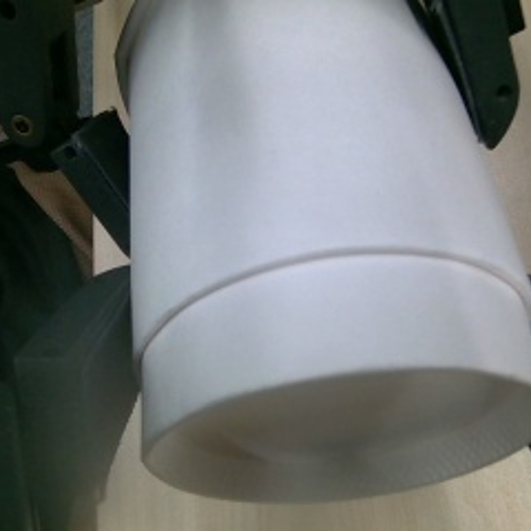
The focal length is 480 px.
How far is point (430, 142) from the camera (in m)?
0.07
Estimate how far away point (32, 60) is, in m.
0.09
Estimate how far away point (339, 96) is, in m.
0.07
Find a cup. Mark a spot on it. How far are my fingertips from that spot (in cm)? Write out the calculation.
Where the fingertips would meet: pixel (304, 292), depth ≈ 11.2 cm
Cup: pixel (319, 222), depth ≈ 5.6 cm
Ahead = object depth − fingertip depth = 5.6 − 11.2 = -5.6 cm
Right of the fingertips ≈ -0.3 cm
Down from the fingertips ≈ -1.1 cm
Straight-line distance = √(ahead² + right² + down²) = √((-5.6)² + (-0.3)² + (-1.1)²) = 5.7 cm
